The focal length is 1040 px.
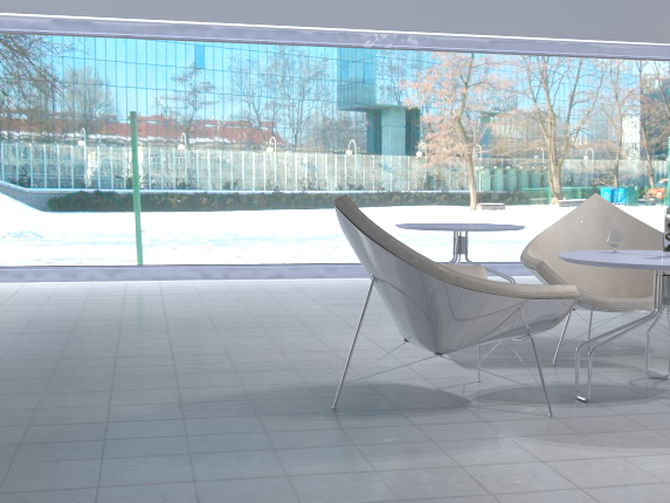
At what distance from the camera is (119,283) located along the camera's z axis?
814 centimetres

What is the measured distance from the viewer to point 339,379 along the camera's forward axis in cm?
424

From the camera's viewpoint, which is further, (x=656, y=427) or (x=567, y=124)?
(x=567, y=124)

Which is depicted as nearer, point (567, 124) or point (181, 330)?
point (181, 330)

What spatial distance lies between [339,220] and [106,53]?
6.70 m

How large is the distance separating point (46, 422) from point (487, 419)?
4.86ft

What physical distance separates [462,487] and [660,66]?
9025mm

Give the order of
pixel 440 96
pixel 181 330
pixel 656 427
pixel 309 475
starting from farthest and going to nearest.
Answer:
1. pixel 440 96
2. pixel 181 330
3. pixel 656 427
4. pixel 309 475

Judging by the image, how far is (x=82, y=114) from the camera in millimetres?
9827

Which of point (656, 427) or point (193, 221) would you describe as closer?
point (656, 427)

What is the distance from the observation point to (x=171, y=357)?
4.78 meters

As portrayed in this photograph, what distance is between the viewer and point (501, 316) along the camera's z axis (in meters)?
3.43

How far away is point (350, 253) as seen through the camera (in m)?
10.4

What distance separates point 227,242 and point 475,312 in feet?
22.6

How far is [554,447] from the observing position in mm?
3129

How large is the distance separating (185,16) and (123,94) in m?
1.90

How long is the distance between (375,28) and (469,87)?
2.26 metres

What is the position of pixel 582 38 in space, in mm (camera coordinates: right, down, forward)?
(2090, -1793, 8773)

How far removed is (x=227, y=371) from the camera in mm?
4424

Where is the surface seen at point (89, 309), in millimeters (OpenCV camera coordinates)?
(-1519, 364, 6535)

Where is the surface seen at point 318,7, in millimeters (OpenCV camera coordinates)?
(-122, -1913, 8369)

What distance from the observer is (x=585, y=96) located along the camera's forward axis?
10687 mm

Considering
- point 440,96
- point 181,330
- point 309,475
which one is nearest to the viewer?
point 309,475
